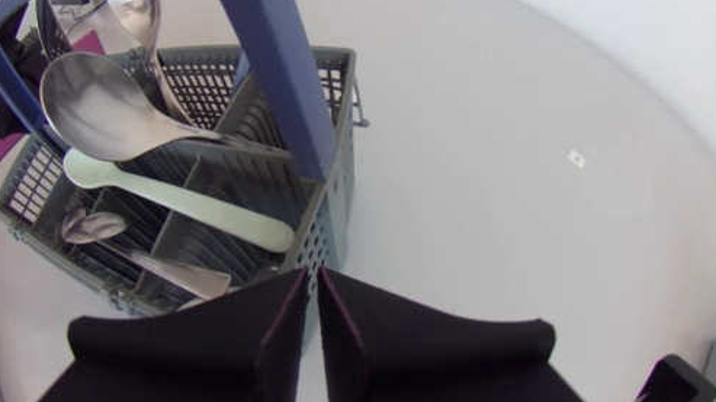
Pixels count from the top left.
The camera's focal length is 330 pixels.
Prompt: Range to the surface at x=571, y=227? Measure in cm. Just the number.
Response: 23.4

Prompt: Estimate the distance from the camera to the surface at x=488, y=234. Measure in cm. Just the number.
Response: 23.5

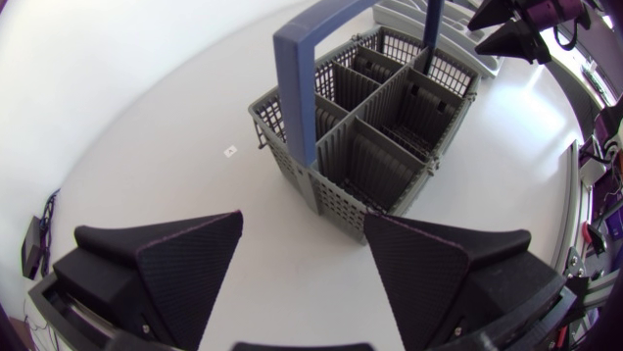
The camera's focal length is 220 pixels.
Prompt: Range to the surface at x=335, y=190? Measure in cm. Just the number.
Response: 16.0

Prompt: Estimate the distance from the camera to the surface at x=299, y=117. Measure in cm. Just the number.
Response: 11.8

